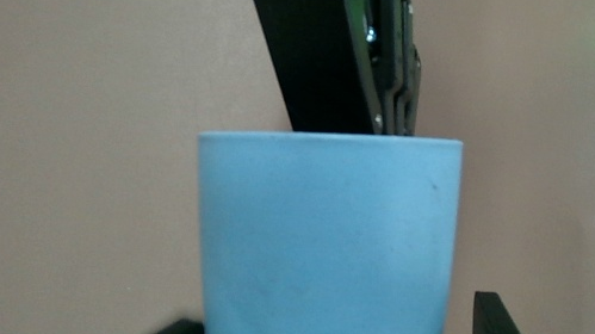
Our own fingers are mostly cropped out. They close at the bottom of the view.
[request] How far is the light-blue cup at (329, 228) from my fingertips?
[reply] approx. 7.0 cm
